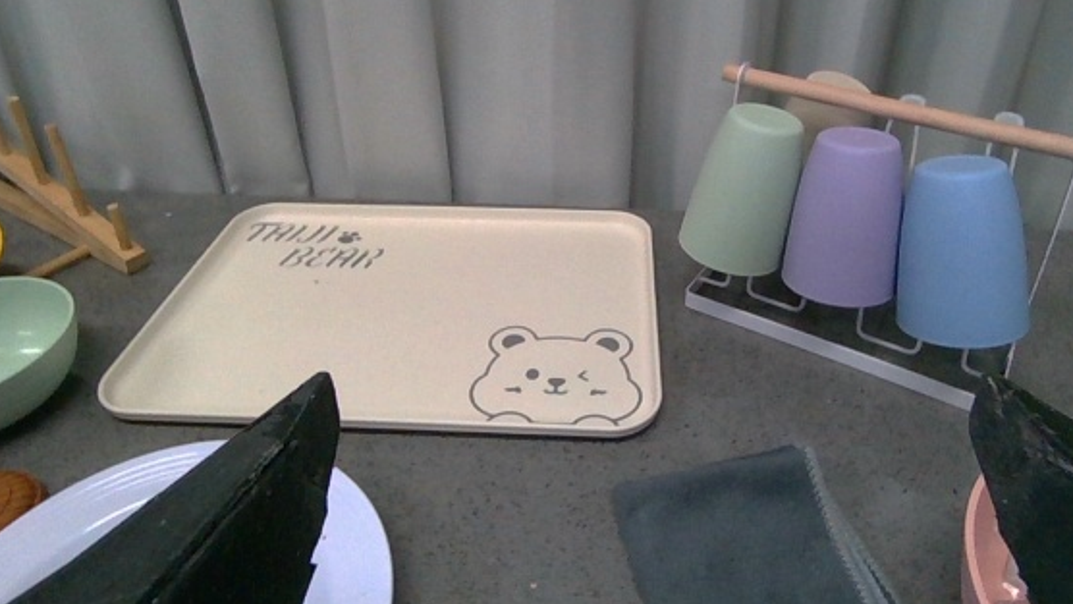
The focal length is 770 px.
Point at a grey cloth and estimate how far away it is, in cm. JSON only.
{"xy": [749, 558], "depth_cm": 39.9}
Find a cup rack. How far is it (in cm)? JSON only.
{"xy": [938, 114], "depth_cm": 51.0}
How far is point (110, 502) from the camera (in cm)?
41.1
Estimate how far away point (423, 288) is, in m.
0.627
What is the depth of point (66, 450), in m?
0.478
